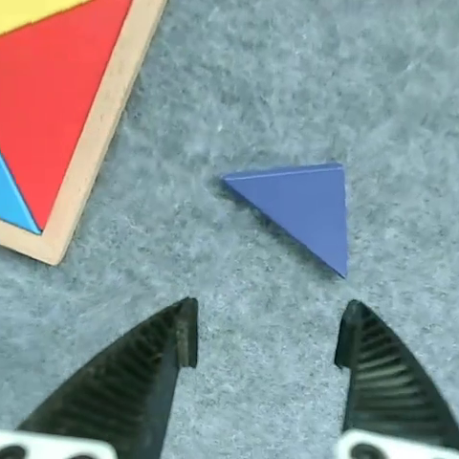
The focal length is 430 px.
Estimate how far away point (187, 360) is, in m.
0.113
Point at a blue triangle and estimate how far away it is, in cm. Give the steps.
Location: (301, 198)
Edge pixels: (283, 228), (335, 162)
Apparent span = √((335 − 283)² + (228 − 162)²) = 84 px
True span ≈ 3.3 cm
Distance = focal length × true span ÷ apparent span = 430 × 3.3 ÷ 84 = 16.9 cm
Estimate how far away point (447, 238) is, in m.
0.183
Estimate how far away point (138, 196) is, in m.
0.174
